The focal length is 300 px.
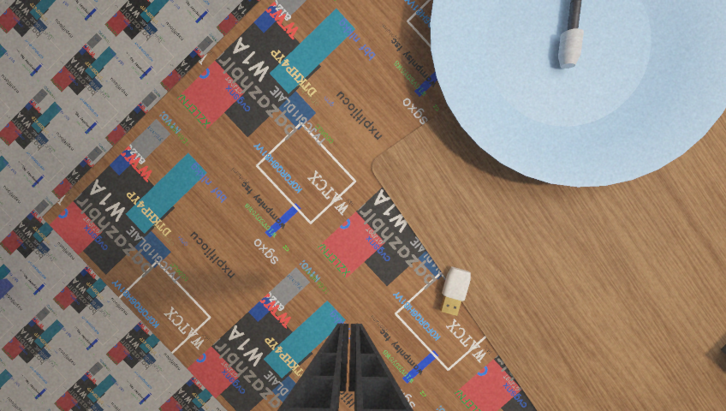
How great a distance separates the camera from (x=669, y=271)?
217mm

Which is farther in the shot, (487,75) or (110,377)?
(110,377)

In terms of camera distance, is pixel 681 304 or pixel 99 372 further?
pixel 99 372

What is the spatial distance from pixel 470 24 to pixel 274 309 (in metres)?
0.247

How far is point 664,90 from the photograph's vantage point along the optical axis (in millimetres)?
202

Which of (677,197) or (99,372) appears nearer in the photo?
(677,197)

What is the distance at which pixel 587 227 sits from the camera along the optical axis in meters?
0.217

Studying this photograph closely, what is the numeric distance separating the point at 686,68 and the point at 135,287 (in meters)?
0.418

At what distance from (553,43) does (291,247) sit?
0.236 metres

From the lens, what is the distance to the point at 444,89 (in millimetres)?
191

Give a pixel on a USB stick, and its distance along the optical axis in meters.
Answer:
(455, 290), 0.213 meters

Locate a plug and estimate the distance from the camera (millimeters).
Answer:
[571,38], 196 millimeters

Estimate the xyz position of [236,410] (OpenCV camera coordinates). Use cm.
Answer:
(-9.7, 15.8, 23.1)

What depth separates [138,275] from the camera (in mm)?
228

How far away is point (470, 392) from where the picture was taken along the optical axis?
0.226 metres

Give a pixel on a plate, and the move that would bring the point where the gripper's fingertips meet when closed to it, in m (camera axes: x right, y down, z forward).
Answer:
(593, 104), offset (0.167, -0.127, 0.077)

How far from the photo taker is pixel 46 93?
2.960 ft

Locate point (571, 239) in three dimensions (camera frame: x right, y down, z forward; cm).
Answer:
(15.2, 2.5, 21.7)

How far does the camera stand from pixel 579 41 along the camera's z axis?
7.68 inches

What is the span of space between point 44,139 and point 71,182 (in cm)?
15.2
